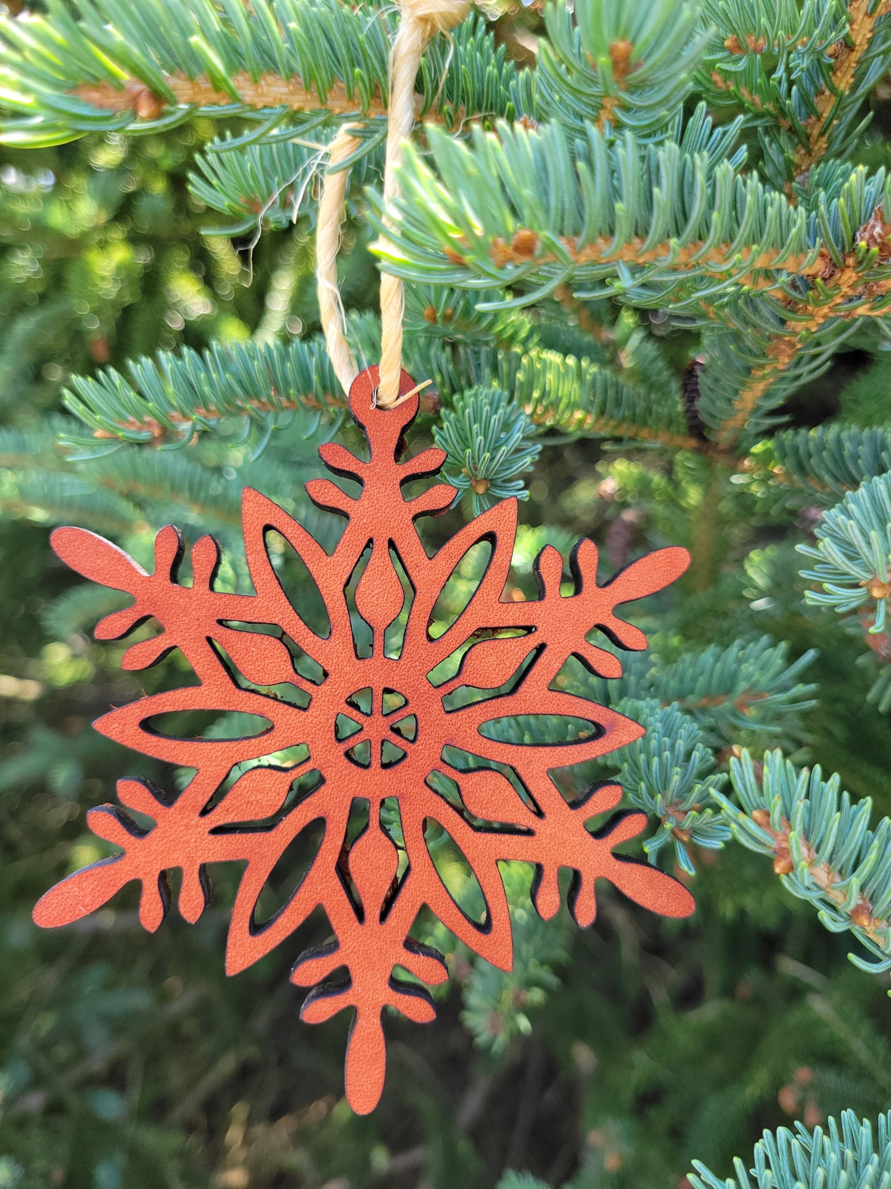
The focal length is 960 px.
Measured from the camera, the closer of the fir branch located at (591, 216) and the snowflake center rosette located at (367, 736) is the fir branch.
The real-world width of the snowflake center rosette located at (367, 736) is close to 3.2 in.
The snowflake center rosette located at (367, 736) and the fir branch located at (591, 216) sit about 3.2 in from each other.
